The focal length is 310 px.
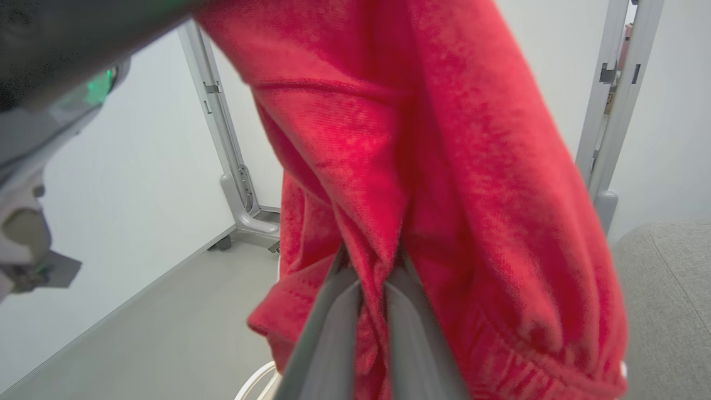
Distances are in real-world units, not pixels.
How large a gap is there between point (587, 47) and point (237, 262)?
109.5 cm

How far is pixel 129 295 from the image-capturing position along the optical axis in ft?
2.51

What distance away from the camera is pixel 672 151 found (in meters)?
0.60

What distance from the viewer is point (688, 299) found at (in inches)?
11.21

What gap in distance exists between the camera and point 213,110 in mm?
992

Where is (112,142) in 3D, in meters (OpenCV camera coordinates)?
(-0.558, -0.132, 0.712)

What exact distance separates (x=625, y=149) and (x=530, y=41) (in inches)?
12.29

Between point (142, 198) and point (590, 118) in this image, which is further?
point (142, 198)

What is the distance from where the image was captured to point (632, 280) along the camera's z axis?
1.182ft

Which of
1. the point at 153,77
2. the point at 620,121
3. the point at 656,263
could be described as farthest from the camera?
the point at 153,77

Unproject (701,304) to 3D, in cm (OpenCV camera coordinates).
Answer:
(35.1, 10.4, 27.1)

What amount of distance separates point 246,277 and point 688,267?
980 millimetres

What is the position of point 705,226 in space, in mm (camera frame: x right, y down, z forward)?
(458, 32, 360)

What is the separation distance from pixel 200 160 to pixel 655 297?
104.2 centimetres

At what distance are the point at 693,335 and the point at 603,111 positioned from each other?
534 millimetres

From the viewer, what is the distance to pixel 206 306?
85.1cm

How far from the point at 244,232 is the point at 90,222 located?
0.49m

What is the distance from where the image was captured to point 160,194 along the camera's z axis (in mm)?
827

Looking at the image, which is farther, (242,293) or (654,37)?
(242,293)

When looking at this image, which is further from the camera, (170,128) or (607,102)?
(170,128)

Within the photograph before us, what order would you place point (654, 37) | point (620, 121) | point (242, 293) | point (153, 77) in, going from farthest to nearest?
point (242, 293), point (153, 77), point (620, 121), point (654, 37)

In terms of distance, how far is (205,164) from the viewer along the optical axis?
949 millimetres

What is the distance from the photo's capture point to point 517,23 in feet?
2.09
